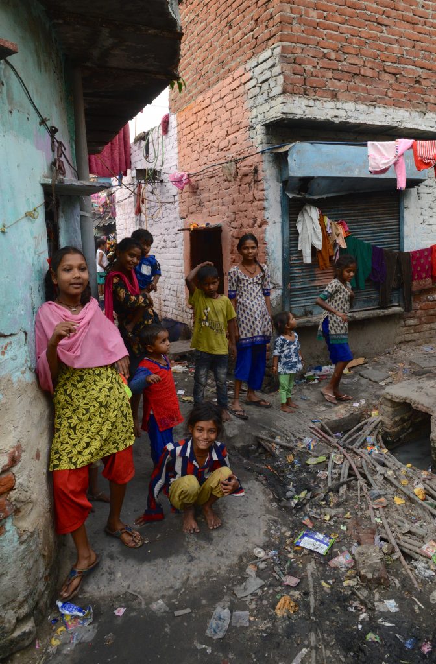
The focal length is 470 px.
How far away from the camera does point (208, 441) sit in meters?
3.09

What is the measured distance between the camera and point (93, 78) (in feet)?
13.1

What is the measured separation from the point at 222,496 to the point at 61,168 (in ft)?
8.13

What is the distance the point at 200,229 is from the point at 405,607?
235 inches

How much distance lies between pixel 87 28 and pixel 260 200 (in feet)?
10.2

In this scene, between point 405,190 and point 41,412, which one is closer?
point 41,412

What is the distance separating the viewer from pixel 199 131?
7.40m

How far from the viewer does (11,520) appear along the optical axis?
85.9 inches

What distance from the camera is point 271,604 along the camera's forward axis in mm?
2648

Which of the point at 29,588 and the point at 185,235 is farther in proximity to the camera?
the point at 185,235

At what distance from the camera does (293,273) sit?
625 centimetres

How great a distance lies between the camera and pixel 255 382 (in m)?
5.38

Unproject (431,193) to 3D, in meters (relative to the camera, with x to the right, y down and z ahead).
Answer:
(3.29, -2.14, 7.29)

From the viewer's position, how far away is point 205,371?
4.73 meters

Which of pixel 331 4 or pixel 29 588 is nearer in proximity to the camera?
pixel 29 588

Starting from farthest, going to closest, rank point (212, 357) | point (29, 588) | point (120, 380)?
point (212, 357) → point (120, 380) → point (29, 588)

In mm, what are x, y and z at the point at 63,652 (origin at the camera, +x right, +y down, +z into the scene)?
(-754, 1570, 2309)

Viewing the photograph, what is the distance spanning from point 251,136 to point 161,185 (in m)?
3.46

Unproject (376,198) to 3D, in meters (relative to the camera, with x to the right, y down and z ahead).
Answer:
(2.29, -1.94, 6.82)

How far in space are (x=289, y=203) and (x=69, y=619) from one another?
5015 mm

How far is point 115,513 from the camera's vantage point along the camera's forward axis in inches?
117

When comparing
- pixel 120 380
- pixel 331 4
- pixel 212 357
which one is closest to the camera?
pixel 120 380

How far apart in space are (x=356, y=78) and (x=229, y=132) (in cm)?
174
